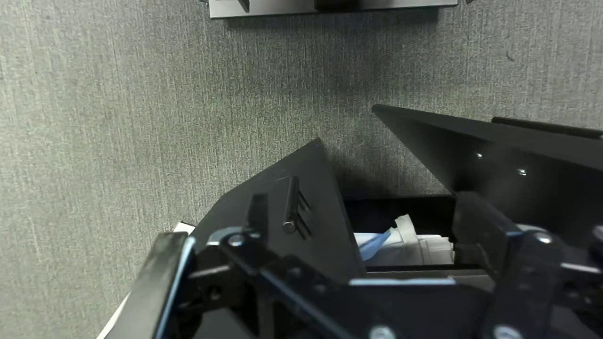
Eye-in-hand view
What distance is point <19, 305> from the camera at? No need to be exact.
115 cm.
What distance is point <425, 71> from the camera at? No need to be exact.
95 cm.
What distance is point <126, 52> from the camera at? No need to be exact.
97 cm.
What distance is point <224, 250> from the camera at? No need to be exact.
11 cm.
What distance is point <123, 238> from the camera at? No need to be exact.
109 cm.
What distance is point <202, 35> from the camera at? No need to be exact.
95 cm.
